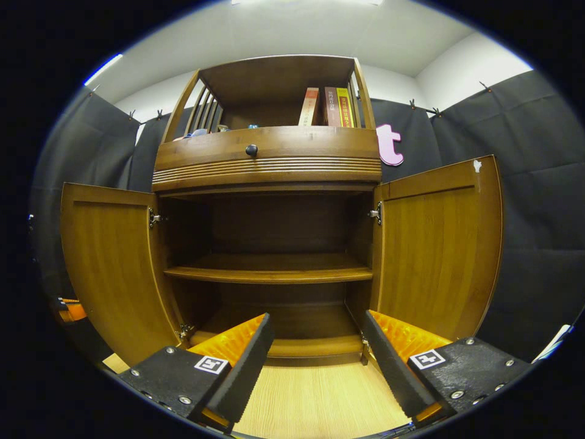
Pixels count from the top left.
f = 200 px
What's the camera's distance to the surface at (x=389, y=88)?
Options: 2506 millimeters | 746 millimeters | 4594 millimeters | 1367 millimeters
1367 millimeters
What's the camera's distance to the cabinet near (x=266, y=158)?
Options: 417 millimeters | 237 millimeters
417 millimeters
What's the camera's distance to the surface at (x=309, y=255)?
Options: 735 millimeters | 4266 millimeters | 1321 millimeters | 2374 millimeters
735 millimeters
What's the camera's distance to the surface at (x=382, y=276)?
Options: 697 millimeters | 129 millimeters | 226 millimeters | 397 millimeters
397 millimeters
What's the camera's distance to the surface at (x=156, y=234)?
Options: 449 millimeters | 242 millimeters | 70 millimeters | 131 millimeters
449 millimeters
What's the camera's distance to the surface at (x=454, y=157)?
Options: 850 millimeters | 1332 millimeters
850 millimeters
